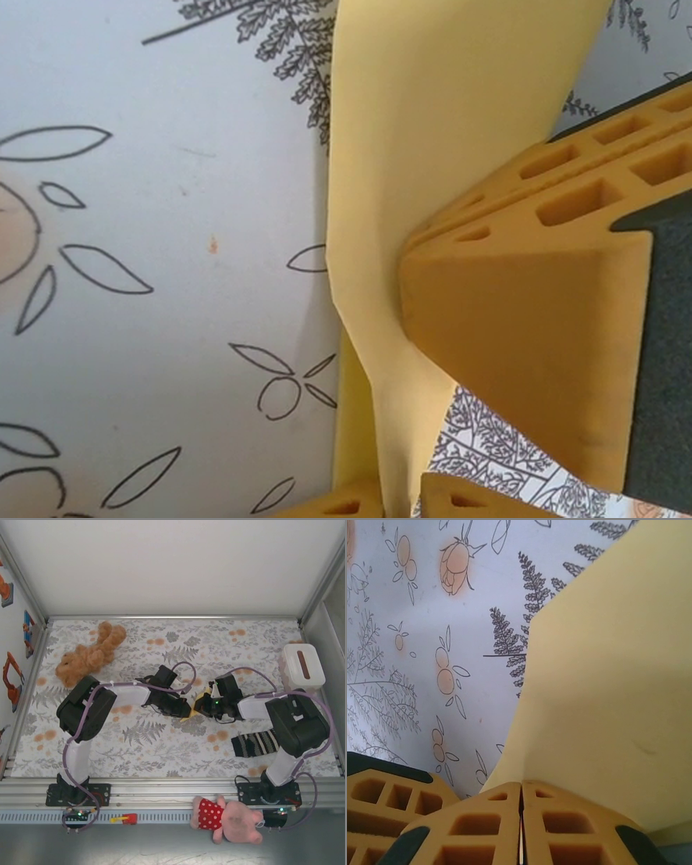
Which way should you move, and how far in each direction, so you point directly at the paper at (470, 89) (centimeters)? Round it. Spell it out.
Right one centimetre; up six centimetres
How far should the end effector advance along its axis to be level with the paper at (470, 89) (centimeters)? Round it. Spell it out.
Three centimetres
